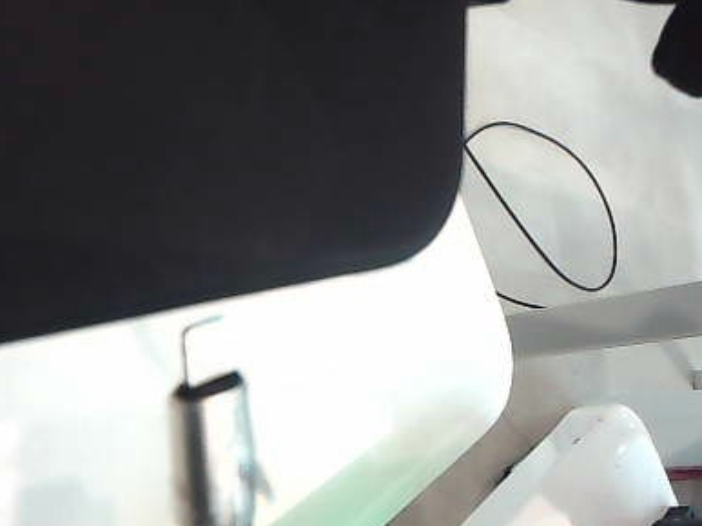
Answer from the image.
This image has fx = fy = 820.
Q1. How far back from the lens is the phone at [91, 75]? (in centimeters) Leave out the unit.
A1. 7.8

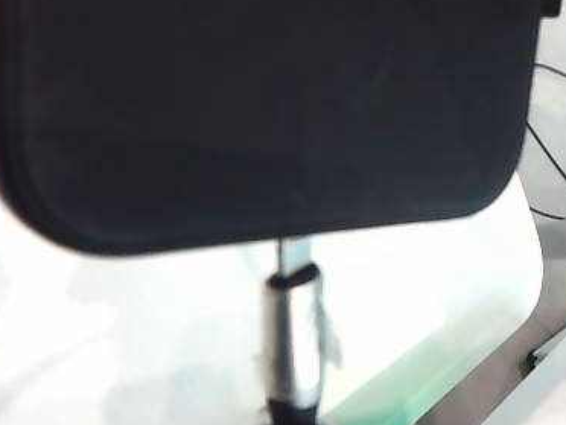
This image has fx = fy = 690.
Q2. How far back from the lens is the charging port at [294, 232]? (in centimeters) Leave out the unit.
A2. 9.1

